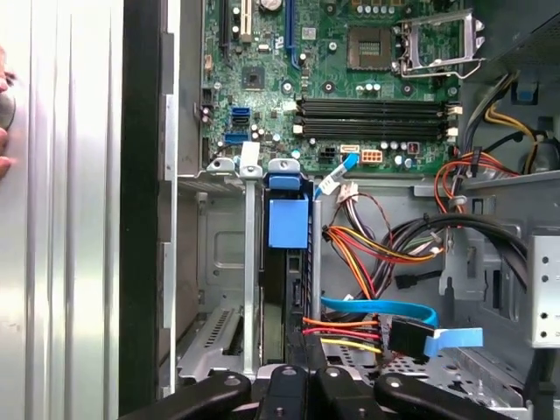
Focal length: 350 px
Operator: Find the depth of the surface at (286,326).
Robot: 192 millimetres
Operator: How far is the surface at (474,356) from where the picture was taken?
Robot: 265 millimetres
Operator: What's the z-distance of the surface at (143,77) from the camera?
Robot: 171 millimetres
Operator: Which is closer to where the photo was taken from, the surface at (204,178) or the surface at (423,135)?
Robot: the surface at (204,178)
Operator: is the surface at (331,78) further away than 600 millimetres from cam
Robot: no
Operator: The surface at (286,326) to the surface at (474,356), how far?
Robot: 171 millimetres
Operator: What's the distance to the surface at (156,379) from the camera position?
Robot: 175 millimetres
